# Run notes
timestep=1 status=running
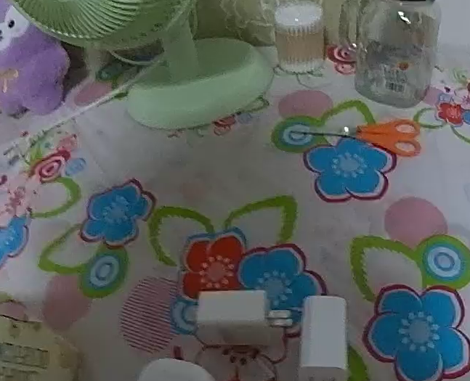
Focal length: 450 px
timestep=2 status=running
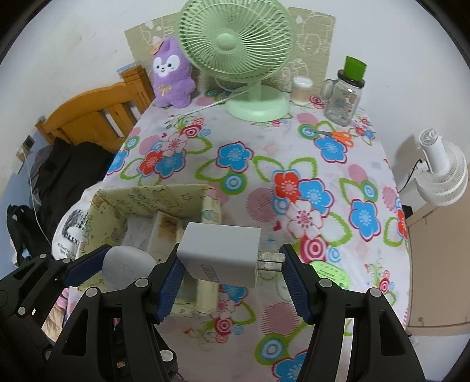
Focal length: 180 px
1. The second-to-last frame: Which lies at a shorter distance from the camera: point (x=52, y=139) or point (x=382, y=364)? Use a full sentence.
Of point (x=382, y=364) and point (x=52, y=139), the one nearer the lens is point (x=382, y=364).
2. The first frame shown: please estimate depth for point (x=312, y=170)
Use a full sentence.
Point (x=312, y=170) lies at roughly 40.9 centimeters from the camera.
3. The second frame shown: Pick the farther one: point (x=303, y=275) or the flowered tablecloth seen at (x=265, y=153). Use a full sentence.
Depth comparison of point (x=303, y=275) and the flowered tablecloth seen at (x=265, y=153): the farther is the flowered tablecloth seen at (x=265, y=153).
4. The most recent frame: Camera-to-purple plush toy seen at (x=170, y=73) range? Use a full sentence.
Looking through the camera, the purple plush toy seen at (x=170, y=73) is about 37.4 centimeters away.
